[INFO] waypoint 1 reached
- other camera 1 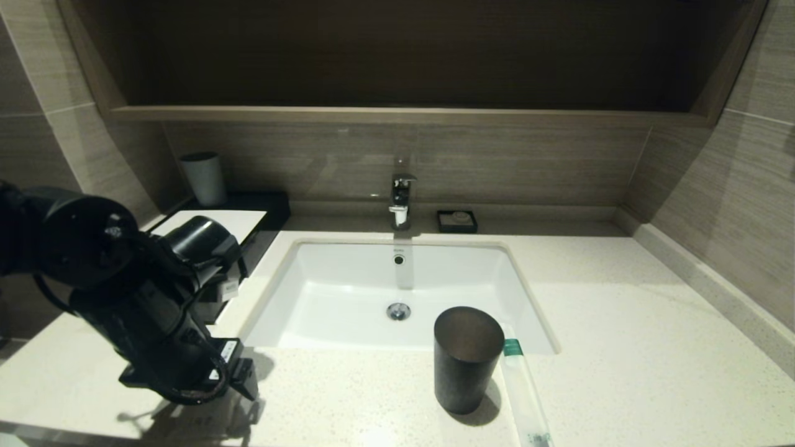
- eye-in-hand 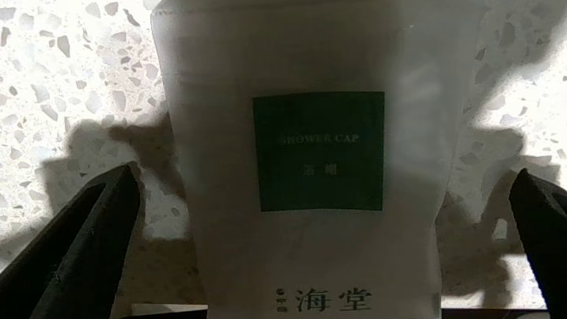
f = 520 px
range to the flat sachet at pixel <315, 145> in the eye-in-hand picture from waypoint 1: 11.9 cm
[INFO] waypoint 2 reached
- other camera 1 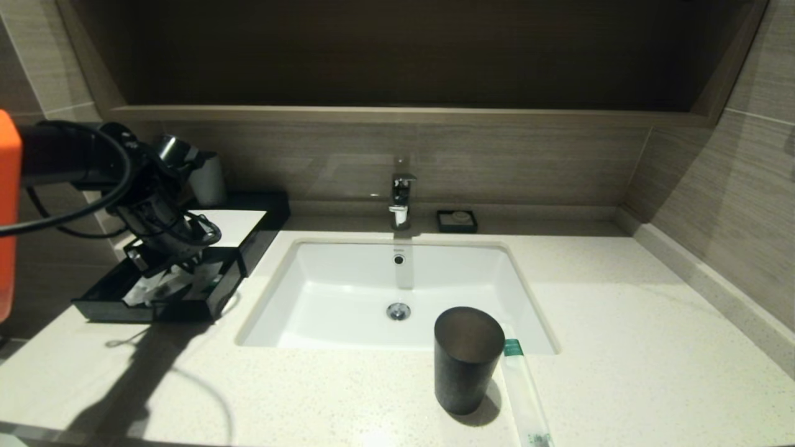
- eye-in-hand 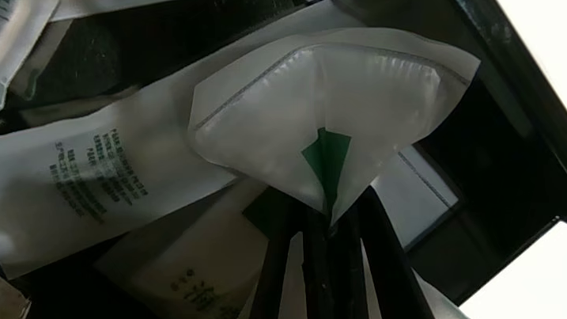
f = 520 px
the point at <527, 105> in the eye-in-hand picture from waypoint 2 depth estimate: 11.9 cm
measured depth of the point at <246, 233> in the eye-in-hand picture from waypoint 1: 12.9 cm
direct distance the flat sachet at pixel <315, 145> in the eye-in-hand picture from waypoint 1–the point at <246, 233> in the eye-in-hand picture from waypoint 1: 2.9 cm
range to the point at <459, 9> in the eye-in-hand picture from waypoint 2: 11.2 cm
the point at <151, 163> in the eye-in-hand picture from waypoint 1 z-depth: 13.2 cm
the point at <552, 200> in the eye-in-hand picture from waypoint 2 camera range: 14.0 cm
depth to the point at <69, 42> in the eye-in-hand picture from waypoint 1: 11.8 cm
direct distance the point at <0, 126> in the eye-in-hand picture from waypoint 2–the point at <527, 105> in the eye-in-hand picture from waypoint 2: 13.8 cm
